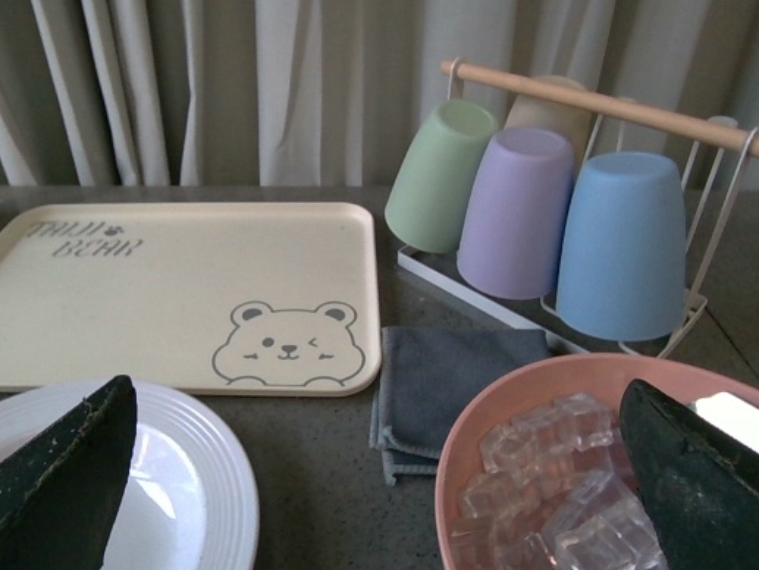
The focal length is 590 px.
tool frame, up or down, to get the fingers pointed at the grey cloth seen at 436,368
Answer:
The gripper should go down.
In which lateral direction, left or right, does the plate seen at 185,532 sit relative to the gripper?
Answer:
That's left.
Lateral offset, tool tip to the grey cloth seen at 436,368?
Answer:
Roughly 6.6 centimeters right.
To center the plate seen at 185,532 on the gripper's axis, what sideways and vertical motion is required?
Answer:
It's 8.8 centimeters left and 21.8 centimeters down in the gripper's frame.
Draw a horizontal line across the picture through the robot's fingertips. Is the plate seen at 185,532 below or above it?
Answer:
In the picture, the plate seen at 185,532 is below the robot's fingertips.
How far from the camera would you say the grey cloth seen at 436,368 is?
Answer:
The depth is 41.2 centimeters.
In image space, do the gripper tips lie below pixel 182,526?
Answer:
No.
